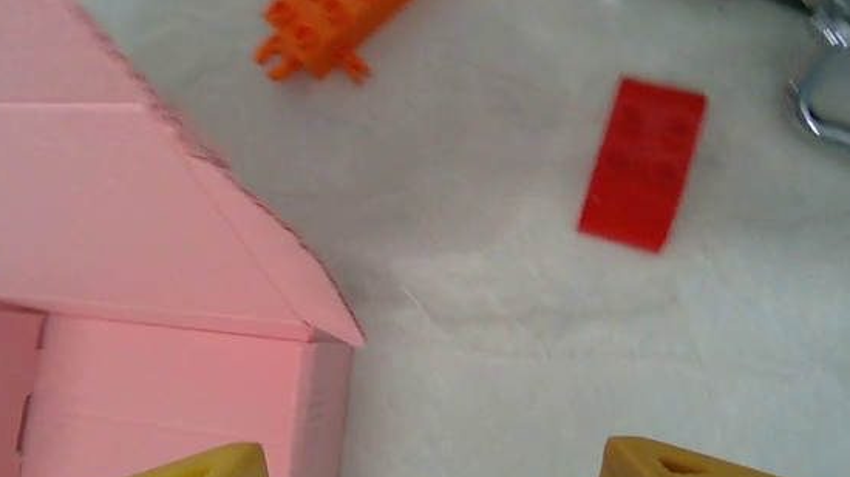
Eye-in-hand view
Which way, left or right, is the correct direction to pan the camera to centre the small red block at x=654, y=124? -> Right.
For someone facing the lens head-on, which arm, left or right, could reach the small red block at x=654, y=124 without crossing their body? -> Left.
